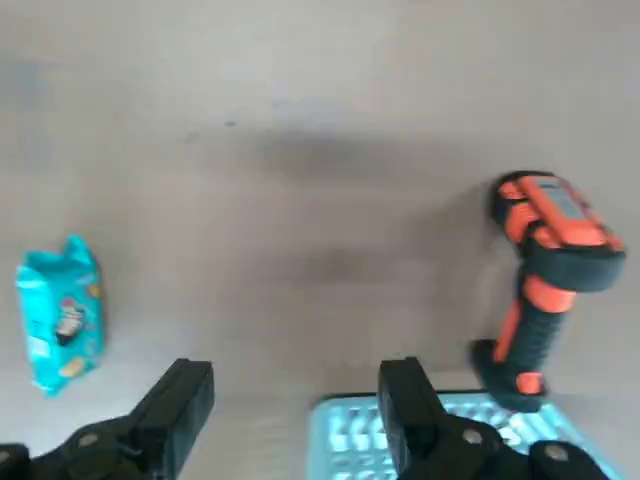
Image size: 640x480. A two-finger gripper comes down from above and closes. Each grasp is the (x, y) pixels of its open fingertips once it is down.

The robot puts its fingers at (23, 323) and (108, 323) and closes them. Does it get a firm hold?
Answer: Yes

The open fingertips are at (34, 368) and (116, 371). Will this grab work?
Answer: No

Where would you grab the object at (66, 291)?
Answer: [[19, 311], [112, 329]]

